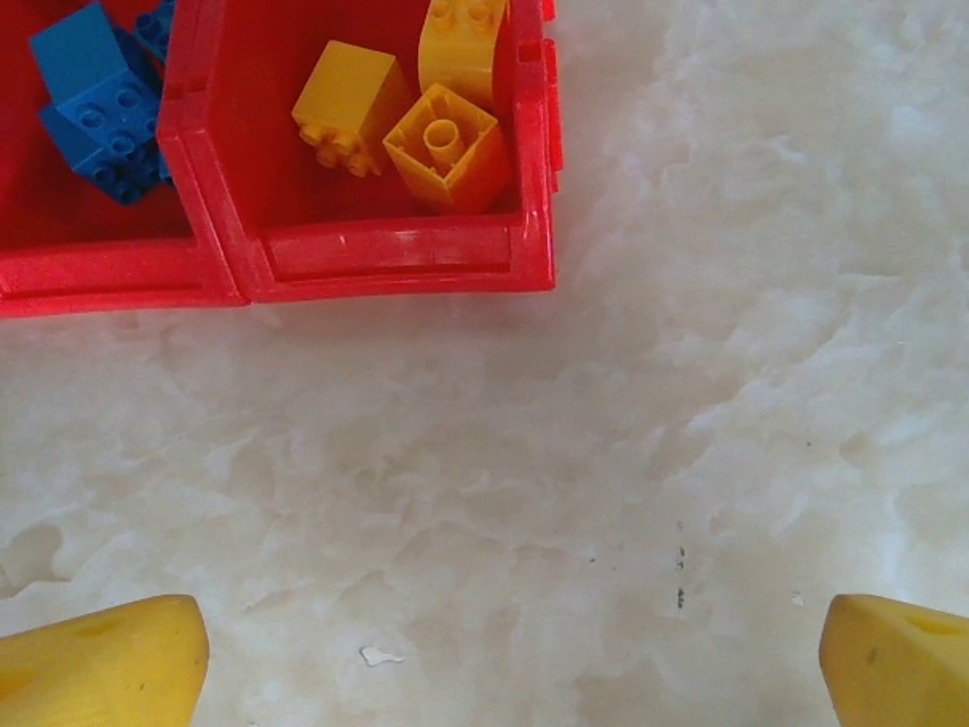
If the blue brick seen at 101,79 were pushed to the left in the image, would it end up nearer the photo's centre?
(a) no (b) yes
a

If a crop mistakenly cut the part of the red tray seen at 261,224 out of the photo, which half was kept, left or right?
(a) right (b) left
a

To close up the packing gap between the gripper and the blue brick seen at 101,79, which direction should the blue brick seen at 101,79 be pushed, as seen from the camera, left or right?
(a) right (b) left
a

